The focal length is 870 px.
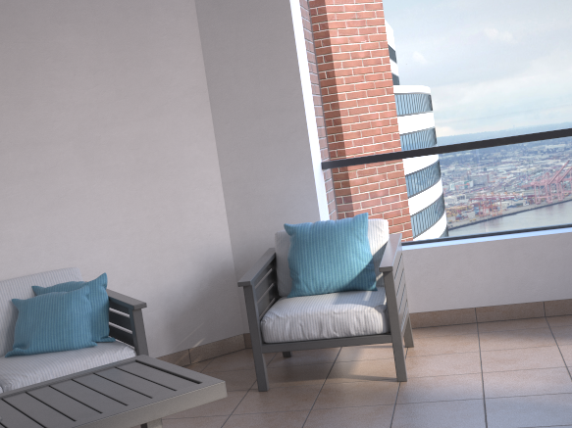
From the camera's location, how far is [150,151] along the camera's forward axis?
204 inches

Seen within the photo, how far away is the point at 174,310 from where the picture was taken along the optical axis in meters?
5.26

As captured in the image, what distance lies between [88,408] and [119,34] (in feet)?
8.93

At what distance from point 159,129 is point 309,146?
916 mm

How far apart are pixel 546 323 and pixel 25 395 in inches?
124

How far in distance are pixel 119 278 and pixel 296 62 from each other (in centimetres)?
168

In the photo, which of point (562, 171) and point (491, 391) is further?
point (562, 171)

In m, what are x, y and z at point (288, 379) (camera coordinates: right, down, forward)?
(0.01, 0.90, 4.71)

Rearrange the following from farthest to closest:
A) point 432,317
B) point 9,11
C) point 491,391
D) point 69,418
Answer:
1. point 432,317
2. point 9,11
3. point 491,391
4. point 69,418

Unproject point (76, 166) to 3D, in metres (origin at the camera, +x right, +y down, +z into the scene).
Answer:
(-1.20, -0.27, 4.92)

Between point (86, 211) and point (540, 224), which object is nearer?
point (86, 211)

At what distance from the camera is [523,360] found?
448cm

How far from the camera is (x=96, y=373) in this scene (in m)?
3.48

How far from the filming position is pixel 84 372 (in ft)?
11.5

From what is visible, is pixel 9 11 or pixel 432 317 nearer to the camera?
pixel 9 11

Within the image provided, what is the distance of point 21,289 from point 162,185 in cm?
111

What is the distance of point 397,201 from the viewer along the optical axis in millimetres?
5599

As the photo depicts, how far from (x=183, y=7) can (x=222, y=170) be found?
103 cm

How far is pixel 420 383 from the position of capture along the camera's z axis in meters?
4.34

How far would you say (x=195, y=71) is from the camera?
5.35 m

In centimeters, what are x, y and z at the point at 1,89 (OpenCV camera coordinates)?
(-155, -68, 469)

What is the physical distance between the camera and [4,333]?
4389mm

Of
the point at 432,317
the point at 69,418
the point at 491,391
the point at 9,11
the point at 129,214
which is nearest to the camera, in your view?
the point at 69,418
